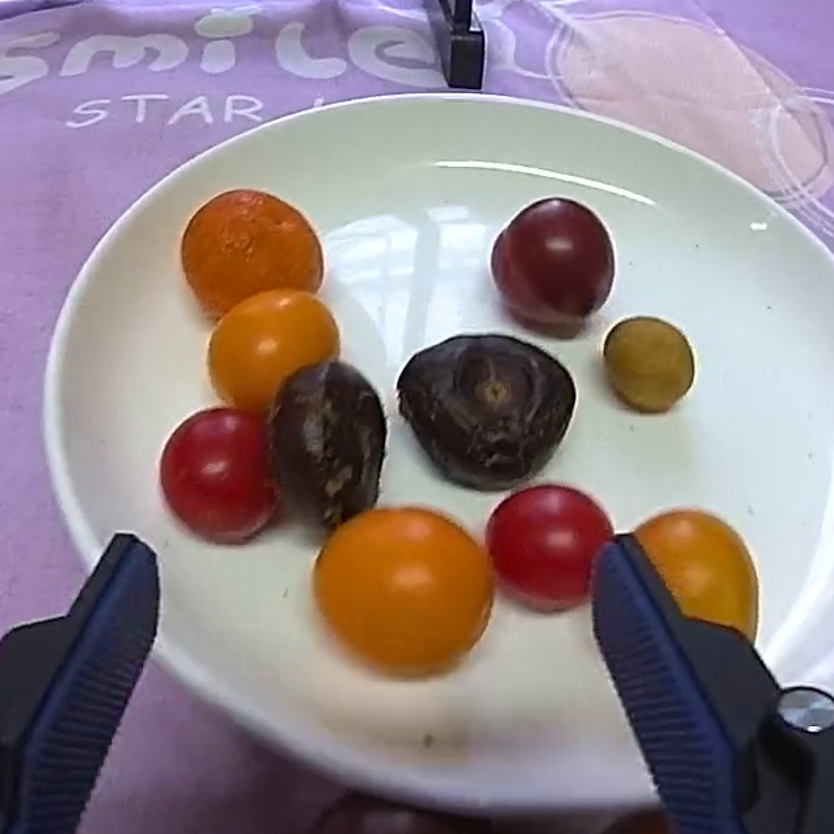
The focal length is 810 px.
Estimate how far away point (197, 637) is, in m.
0.162
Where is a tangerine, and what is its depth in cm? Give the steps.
Pixel: (251, 254)
Opposite edges: (181, 267), (312, 229)
Span in the image = √((312 − 181)² + (267 − 229)²) = 136 px
True span ≈ 4.1 cm
Depth = focal length × true span / span in the image = 810 × 4.1 / 136 = 24.4 cm
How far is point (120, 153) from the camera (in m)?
0.308
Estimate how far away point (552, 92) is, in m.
0.375
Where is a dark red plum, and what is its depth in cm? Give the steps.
Pixel: (553, 264)
Opposite edges: (508, 312), (600, 220)
Span in the image = √((600 − 508)² + (312 − 220)²) = 130 px
True span ≈ 4.0 cm
Depth = focal length × true span / span in the image = 810 × 4.0 / 130 = 24.9 cm
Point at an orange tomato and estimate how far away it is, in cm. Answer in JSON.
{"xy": [402, 589], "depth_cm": 15.9}
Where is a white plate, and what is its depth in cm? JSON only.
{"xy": [780, 300], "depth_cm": 25.9}
